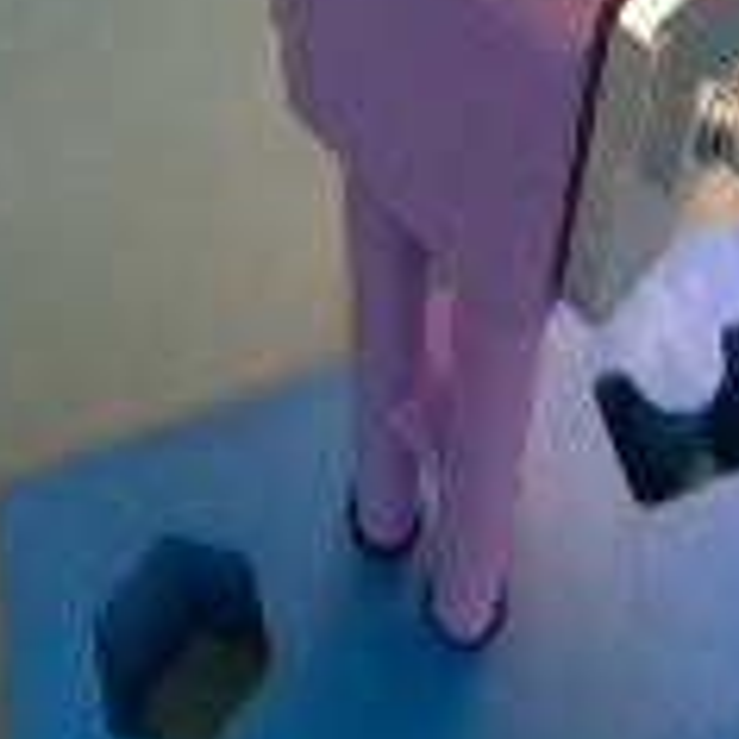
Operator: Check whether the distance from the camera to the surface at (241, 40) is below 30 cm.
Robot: no
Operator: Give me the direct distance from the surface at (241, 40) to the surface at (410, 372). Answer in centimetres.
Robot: 22.6 cm
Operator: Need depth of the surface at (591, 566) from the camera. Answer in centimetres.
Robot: 24.3 cm
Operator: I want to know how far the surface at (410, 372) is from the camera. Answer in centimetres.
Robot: 19.8 cm
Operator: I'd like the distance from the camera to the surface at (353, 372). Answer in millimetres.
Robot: 202 mm
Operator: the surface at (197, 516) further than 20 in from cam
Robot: no
